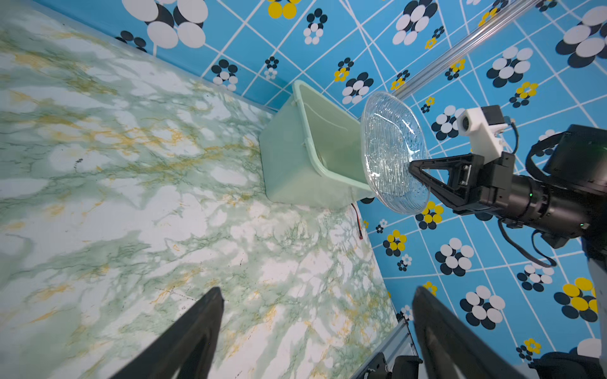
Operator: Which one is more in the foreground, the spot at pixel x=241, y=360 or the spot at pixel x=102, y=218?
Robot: the spot at pixel x=102, y=218
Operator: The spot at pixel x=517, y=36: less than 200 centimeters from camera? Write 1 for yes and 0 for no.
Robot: 1
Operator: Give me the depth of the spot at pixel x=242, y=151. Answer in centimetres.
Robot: 55.2 centimeters
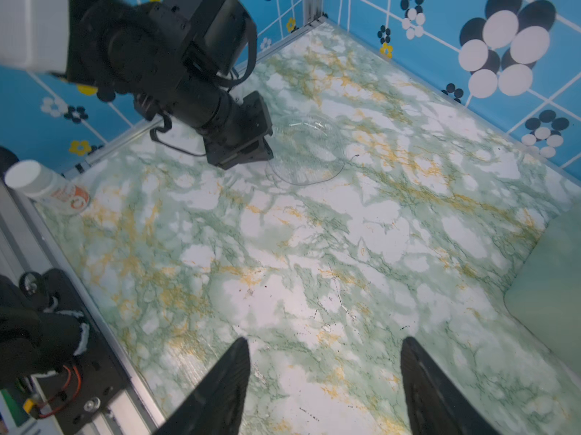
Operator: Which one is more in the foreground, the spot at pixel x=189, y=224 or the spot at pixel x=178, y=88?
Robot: the spot at pixel x=178, y=88
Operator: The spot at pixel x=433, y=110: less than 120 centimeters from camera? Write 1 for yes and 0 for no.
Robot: 1
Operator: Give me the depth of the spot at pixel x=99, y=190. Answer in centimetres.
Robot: 45.8 centimeters
